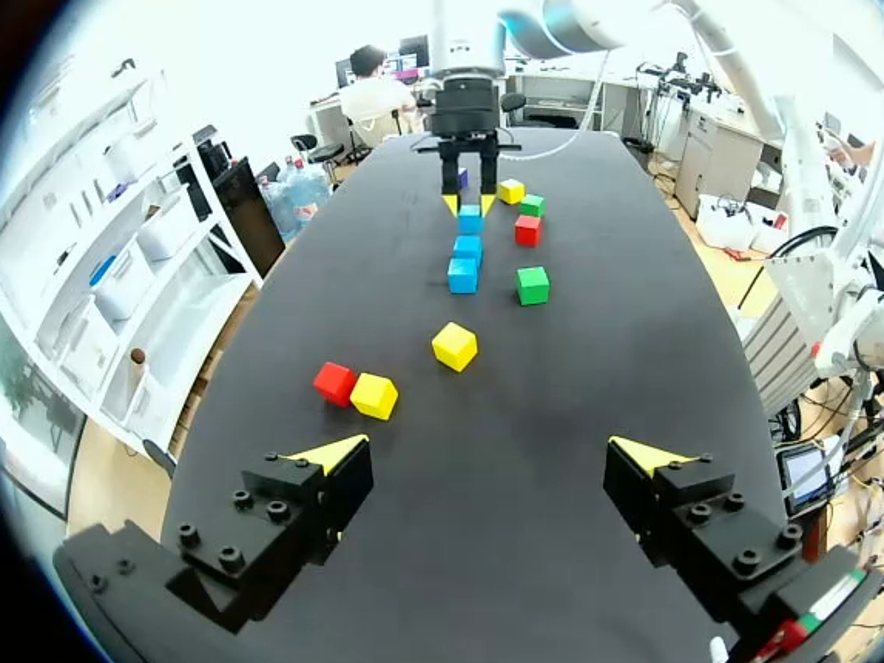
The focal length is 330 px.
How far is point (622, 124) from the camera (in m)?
2.46
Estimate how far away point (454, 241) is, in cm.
45.8
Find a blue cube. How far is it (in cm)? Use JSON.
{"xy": [463, 273], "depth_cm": 36.9}
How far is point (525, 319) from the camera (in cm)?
35.5
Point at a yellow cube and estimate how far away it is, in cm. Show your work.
Pixel: (457, 347)
Edges: (438, 334), (472, 357)
Apparent size = √((472 − 438)² + (357 − 334)²) = 41 px
True size ≈ 4.0 cm
Depth = focal length × true size / apparent size = 330 × 4.0 / 41 = 32.2 cm
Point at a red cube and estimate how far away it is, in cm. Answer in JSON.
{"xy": [334, 381], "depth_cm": 28.3}
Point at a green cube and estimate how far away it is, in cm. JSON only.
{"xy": [531, 278], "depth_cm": 35.9}
